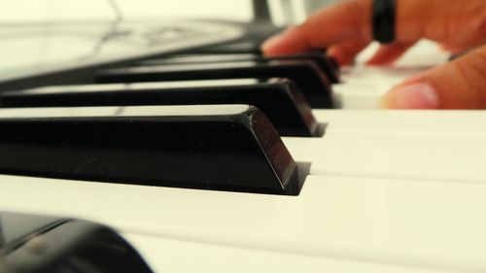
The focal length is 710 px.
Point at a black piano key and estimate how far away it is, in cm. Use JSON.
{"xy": [232, 70], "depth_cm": 23.3}
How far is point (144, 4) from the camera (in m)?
0.308
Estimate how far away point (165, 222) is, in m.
0.150
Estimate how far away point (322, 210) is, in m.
0.150
